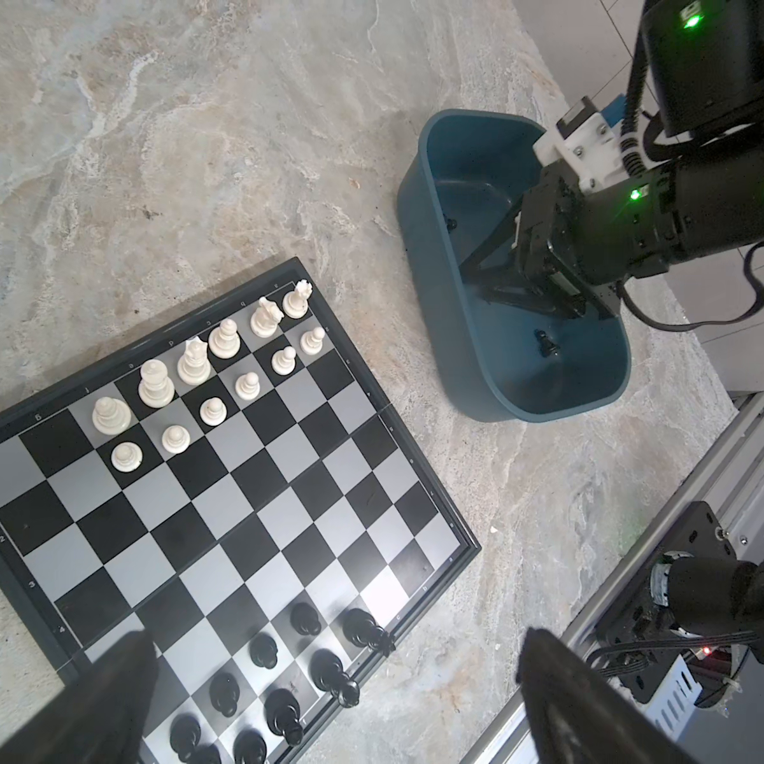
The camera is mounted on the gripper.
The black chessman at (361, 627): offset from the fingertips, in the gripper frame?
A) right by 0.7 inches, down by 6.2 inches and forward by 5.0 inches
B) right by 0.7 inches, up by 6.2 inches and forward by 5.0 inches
A
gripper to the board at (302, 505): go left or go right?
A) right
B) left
B
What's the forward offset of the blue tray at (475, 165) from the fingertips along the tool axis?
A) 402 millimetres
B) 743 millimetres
A
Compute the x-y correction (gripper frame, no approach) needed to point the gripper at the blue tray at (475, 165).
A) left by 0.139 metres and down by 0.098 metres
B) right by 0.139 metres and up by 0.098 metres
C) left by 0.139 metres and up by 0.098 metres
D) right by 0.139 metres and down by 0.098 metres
B
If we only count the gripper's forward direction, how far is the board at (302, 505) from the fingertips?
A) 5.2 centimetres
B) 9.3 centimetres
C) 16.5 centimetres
C
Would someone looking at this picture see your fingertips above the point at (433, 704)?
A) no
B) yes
B
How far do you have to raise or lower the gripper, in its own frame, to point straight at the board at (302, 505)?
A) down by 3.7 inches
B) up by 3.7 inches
A
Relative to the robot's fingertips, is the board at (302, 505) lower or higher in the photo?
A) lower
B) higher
B
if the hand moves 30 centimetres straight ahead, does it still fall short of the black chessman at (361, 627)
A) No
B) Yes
A
